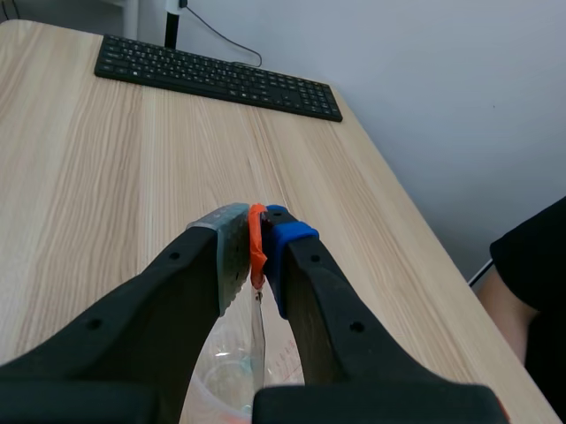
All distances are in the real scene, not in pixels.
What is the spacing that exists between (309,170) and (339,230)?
11.5 centimetres

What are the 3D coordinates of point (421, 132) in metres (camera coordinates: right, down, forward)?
(0.287, -0.167, 0.743)

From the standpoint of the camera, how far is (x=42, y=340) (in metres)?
0.250

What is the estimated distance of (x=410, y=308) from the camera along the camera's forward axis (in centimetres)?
38.9

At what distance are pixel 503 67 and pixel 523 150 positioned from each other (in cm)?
17.2

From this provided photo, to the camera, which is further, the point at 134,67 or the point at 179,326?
the point at 134,67

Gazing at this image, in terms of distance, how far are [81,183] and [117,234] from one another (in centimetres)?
7.9

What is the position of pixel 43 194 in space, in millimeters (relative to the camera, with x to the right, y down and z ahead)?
(-241, -15, 336)

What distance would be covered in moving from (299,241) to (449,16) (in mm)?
690

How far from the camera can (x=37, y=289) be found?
0.274 m

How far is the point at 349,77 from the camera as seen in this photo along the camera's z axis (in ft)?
2.441

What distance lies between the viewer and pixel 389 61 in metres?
0.695

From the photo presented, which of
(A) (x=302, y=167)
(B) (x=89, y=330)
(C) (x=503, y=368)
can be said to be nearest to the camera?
(B) (x=89, y=330)

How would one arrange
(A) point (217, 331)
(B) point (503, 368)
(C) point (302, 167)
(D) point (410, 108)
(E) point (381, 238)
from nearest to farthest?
(A) point (217, 331), (B) point (503, 368), (E) point (381, 238), (C) point (302, 167), (D) point (410, 108)

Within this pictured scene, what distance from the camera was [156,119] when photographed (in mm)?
479

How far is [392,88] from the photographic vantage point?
720mm

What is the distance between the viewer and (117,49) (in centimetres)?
54.8

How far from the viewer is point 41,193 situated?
0.337 metres

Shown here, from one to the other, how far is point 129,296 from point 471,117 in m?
0.762

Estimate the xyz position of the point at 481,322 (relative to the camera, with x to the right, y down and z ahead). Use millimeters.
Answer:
(231, 135, 409)

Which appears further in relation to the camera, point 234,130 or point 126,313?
point 234,130

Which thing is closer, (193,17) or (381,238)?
(381,238)

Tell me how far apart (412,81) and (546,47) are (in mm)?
222
